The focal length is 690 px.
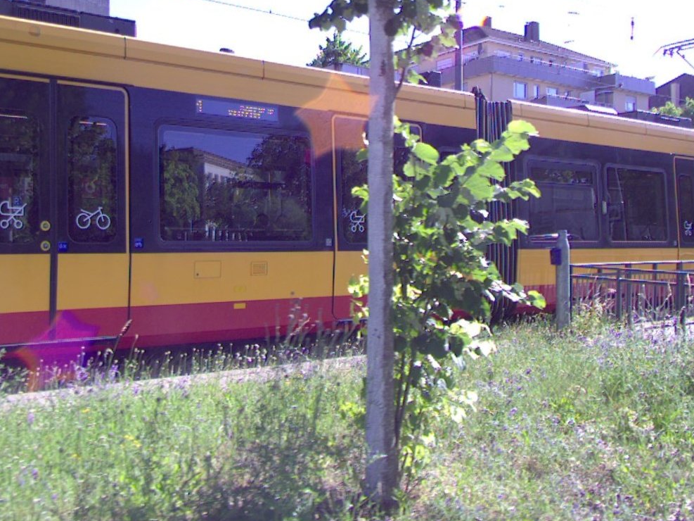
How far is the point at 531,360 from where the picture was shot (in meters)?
6.34

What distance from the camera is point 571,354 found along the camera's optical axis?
6.80m

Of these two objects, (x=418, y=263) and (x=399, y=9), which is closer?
(x=399, y=9)

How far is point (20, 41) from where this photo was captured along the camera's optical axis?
5.84 meters

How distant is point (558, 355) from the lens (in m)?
6.40

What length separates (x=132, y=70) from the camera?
6588mm

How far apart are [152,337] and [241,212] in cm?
159

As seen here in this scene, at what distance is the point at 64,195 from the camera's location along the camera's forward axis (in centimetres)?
618

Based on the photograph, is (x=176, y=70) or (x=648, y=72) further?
(x=648, y=72)

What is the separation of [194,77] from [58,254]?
230 centimetres

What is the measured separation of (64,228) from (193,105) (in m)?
1.91

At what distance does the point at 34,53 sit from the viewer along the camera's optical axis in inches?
234

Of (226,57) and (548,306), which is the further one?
(548,306)

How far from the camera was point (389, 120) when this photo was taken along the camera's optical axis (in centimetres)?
360

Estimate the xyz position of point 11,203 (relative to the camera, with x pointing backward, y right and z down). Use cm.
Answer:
(-664, -343, -55)

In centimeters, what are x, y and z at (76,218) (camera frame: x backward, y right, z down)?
(-654, -268, -39)

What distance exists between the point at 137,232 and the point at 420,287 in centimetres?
400

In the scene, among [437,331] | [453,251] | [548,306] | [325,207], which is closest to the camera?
[437,331]

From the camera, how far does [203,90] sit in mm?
7139

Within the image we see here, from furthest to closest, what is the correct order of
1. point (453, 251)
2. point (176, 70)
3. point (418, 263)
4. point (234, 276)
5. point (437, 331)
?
point (234, 276) > point (176, 70) > point (418, 263) > point (453, 251) > point (437, 331)

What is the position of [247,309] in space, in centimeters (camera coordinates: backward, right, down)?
(-756, -110, 52)

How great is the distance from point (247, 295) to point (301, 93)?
2.34m

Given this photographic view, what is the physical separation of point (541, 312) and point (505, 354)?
3839 millimetres
